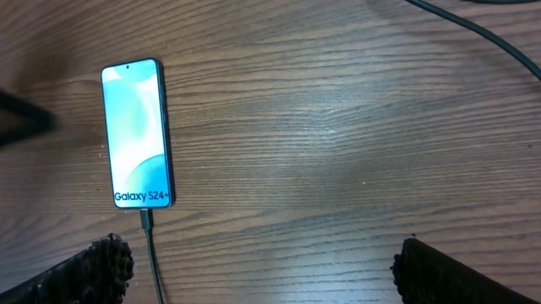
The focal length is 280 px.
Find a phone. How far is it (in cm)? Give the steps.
Pixel: (132, 79)
Opposite edges: (130, 62), (145, 208)
Span in the image = √((145 − 130)² + (208 − 62)²) = 147 px
Physical span ≈ 15.7 cm
Distance from the camera = focal length × physical span ÷ span in the image = 280 × 15.7 ÷ 147 = 29.9 cm
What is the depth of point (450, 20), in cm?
20.4
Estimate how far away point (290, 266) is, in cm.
26.6
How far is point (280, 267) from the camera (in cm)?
26.9
